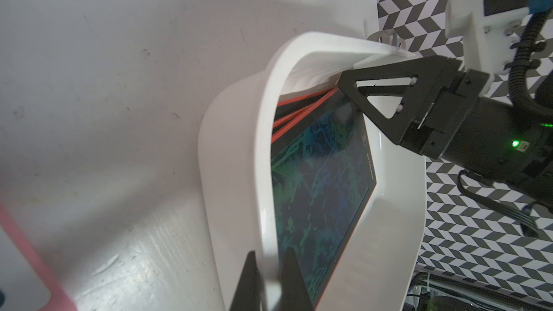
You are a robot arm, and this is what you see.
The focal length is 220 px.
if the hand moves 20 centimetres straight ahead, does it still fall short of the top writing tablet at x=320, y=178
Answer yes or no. No
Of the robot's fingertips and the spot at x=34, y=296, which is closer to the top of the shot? The robot's fingertips
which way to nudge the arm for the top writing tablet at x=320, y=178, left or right Right
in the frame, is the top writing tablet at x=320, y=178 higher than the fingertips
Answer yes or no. Yes
